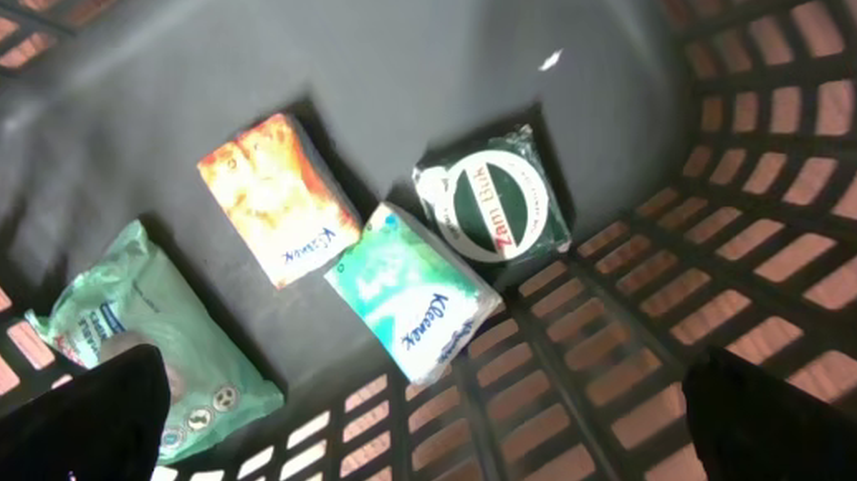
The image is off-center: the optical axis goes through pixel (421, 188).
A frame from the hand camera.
where's the package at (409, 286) relative to the fingertips? xyz in m, axes x right, y down, z forward
Answer: (-0.005, 0.012, 0.150)
